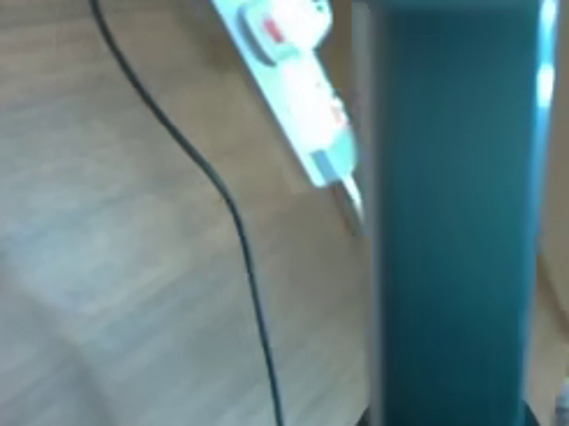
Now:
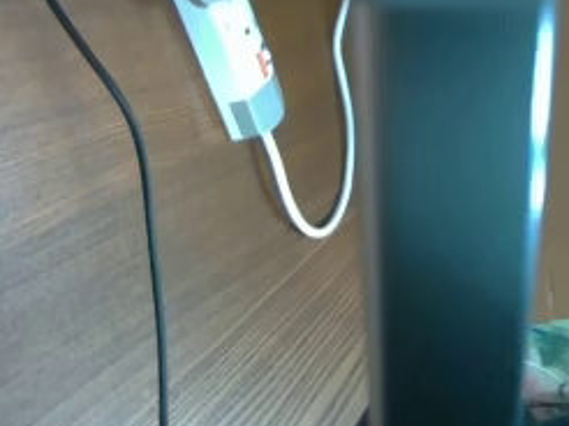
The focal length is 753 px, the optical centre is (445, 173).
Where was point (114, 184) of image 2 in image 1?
[217, 239]
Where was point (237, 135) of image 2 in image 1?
[319, 181]
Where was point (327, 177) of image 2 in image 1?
hidden
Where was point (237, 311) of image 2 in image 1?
[340, 348]
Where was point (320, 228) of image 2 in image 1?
hidden
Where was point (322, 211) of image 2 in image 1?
hidden
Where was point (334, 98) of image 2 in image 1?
hidden
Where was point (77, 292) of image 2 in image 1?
[194, 343]
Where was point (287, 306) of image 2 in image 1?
hidden
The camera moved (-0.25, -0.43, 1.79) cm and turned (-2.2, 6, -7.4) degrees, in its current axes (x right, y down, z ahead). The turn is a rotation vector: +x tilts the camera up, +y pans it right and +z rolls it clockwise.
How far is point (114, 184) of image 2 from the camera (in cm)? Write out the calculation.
Match in image 1: (217, 239)
Lens distortion: small
With the camera's turn undone = (217, 239) rotated by (2.2, -6, 7.4) degrees = (123, 176)
Shift in x = 123 - 114 = 9 px, too small to triangulate
Estimated depth ≈ 42.4 cm
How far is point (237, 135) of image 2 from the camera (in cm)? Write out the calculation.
Match in image 1: (319, 181)
Lens distortion: small
With the camera's turn undone = (319, 181) rotated by (2.2, -6, 7.4) degrees = (238, 130)
Shift in y = 130 - 135 = -5 px, too small to triangulate
Estimated depth ≈ 54.0 cm
